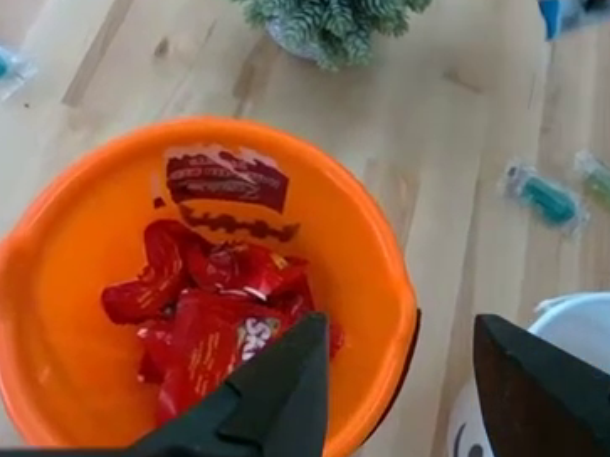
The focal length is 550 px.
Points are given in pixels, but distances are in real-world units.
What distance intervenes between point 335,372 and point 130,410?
10.7 centimetres

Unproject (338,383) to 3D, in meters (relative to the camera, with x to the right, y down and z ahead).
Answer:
(0.017, 0.077, 0.267)

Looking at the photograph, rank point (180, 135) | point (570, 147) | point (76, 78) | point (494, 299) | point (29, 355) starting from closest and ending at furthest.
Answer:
point (29, 355), point (180, 135), point (494, 299), point (76, 78), point (570, 147)

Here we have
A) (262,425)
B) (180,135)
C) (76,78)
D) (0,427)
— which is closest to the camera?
(262,425)

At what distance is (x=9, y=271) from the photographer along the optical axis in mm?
218

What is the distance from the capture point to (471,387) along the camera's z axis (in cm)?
33.1

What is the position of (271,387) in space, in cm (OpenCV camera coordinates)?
(-0.4, 2.1, 7.3)

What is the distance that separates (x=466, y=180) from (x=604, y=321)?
16.1 centimetres

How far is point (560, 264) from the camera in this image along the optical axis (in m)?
0.394

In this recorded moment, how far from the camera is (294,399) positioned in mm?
71

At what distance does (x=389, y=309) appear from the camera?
0.235m

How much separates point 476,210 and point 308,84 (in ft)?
0.529

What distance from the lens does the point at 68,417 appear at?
0.223 meters

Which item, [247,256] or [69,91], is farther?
[69,91]

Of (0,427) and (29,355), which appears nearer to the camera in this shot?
(29,355)

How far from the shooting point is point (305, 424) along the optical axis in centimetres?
7.7

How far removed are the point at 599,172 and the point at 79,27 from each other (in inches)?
16.42

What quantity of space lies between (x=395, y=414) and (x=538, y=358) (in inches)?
11.13

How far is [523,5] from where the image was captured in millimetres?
481

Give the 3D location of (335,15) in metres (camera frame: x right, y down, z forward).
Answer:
(0.019, -0.129, 0.333)

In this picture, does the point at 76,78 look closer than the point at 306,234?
No

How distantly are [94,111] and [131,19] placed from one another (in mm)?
84

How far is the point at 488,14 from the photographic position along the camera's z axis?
473 mm
